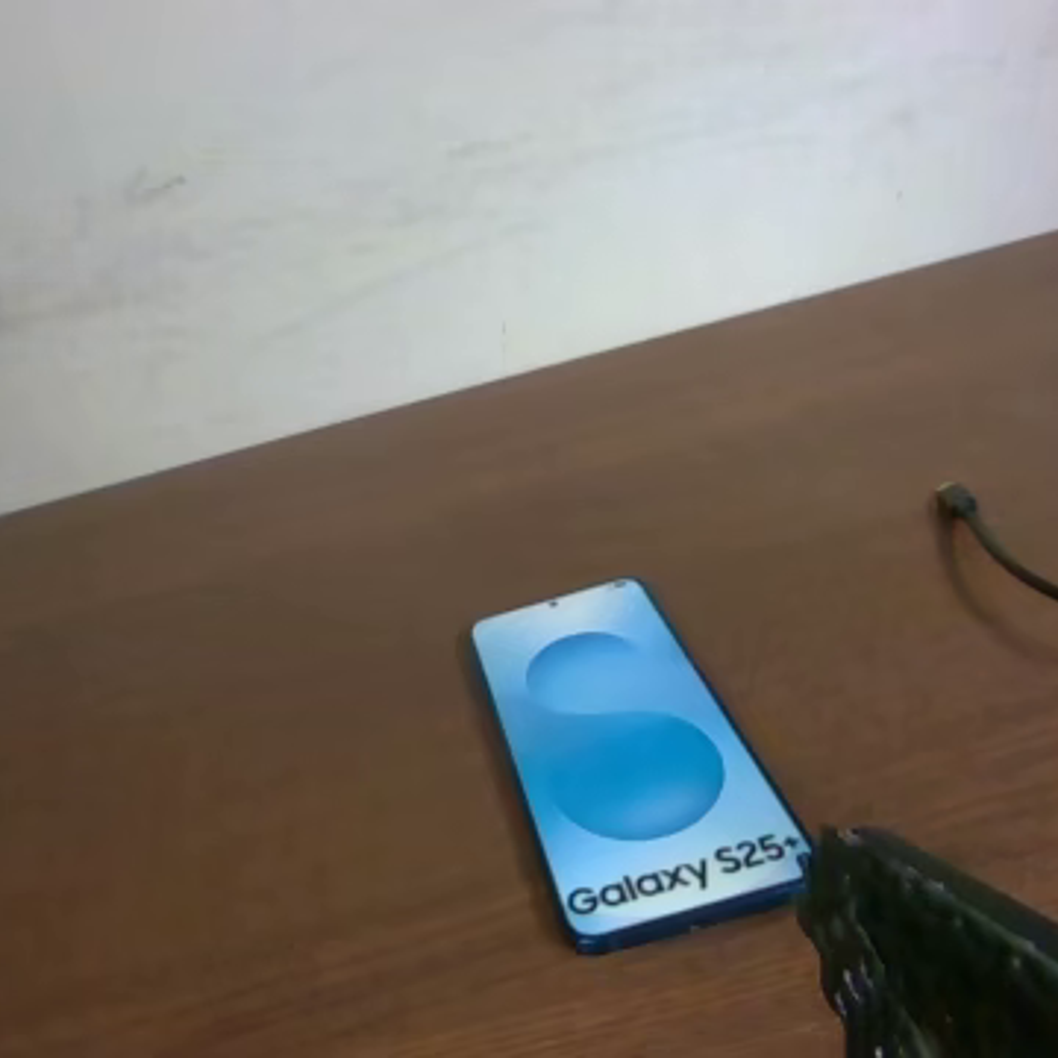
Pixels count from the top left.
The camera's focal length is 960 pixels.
<question>open gripper how much for the phone (cm)? Digits only.</question>
<answer>7.5</answer>
